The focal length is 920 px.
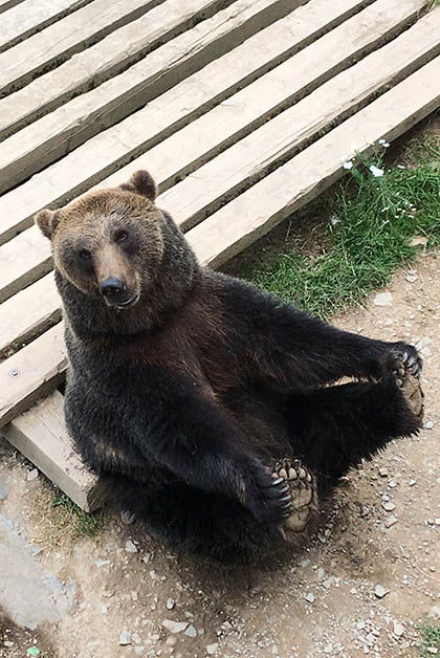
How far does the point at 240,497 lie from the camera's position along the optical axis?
3.66 metres

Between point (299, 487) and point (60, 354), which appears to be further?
point (60, 354)

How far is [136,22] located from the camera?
20.2 feet

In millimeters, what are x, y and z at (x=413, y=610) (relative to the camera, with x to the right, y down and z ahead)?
(828, 1205, 3920)

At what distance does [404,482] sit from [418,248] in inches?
64.7

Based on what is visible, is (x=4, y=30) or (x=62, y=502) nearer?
(x=62, y=502)

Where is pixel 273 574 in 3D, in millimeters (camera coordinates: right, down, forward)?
(246, 1122, 4180)

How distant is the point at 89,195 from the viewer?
397 centimetres

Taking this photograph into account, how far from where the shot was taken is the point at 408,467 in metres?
4.44

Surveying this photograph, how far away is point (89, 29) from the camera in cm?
613

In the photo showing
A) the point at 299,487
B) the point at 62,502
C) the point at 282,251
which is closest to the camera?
the point at 299,487

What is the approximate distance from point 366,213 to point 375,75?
3.23 feet

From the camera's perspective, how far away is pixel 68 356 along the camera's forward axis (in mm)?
4199

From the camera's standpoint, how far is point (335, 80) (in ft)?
19.2

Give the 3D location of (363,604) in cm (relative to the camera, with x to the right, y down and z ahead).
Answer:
(62, 119, 397)

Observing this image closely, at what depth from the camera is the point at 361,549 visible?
4.17 metres

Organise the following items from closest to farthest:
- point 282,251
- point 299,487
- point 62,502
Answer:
1. point 299,487
2. point 62,502
3. point 282,251

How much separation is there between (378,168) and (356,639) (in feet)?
9.95

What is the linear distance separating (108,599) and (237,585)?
60cm

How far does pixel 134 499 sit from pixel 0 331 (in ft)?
4.32

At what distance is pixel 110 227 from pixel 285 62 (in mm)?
2693

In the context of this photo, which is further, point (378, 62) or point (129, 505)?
point (378, 62)

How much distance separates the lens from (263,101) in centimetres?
574
